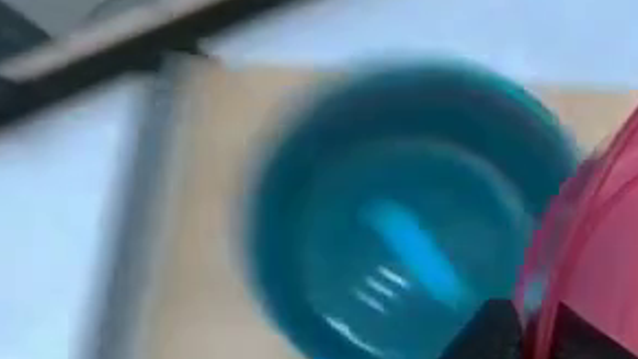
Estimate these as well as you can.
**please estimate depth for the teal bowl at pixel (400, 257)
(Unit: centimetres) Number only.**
27.6

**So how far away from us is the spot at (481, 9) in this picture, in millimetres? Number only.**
514

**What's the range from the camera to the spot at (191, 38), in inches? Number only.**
20.6

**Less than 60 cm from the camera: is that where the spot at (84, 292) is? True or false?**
true

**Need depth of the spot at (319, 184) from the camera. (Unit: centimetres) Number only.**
27.1

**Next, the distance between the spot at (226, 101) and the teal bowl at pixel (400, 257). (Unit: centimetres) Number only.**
11.0

